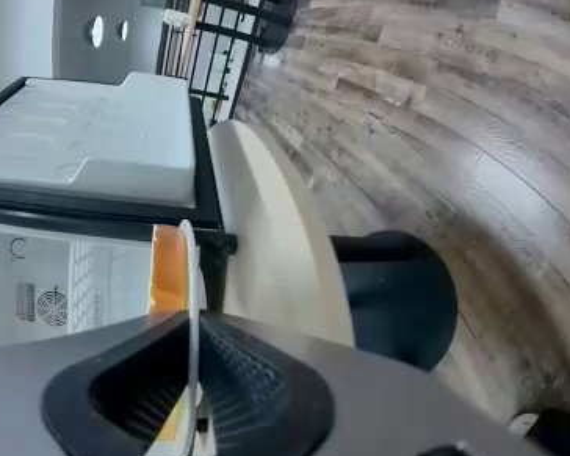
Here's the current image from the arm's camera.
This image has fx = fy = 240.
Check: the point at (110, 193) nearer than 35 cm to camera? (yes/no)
yes
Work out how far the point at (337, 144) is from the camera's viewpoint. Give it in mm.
around 1234 mm
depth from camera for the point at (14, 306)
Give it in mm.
around 286 mm
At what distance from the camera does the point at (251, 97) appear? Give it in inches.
around 85.8 in
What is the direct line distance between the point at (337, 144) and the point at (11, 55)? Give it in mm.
around 3322 mm
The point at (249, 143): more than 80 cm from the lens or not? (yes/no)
no
